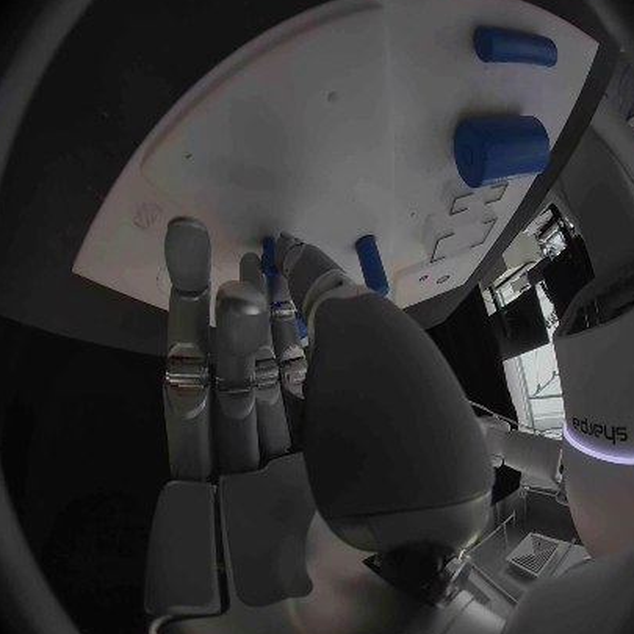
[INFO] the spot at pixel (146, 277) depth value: 0.135 metres
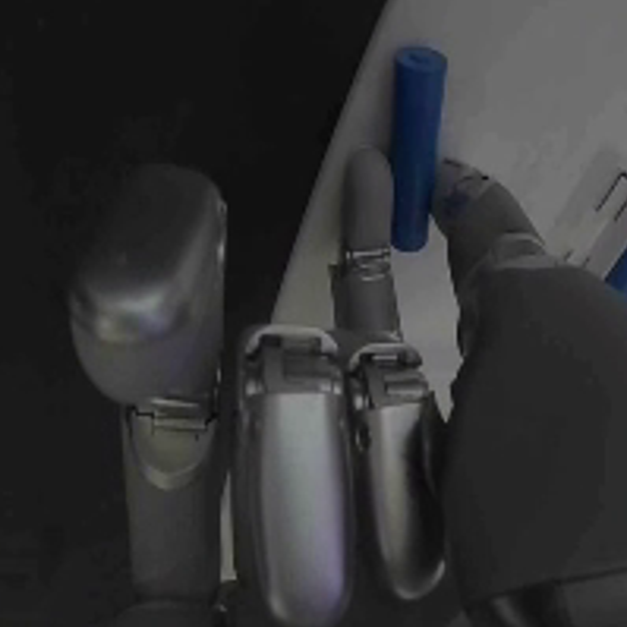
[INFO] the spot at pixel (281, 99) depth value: 0.113 metres
